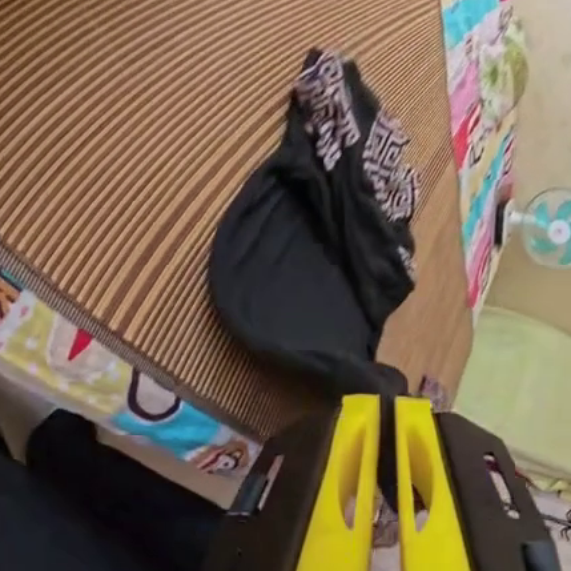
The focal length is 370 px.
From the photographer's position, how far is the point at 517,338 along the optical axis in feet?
7.066

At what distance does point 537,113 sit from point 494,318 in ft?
4.798

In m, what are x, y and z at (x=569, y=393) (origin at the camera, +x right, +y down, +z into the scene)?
(1.781, 0.595, 1.834)

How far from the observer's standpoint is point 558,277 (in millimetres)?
1811

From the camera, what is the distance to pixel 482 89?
98.1cm

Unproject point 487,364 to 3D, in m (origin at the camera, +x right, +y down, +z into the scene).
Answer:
(1.285, 0.459, 2.120)

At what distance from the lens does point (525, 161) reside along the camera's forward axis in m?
1.490

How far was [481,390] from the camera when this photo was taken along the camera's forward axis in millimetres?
2030

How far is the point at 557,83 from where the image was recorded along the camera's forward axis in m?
1.151

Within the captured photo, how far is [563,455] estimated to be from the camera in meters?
1.626

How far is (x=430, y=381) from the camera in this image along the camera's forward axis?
103.3 cm

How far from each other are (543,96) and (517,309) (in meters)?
1.503

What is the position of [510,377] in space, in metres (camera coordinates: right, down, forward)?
(1.408, 0.527, 2.018)

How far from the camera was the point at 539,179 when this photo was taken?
1.503 metres
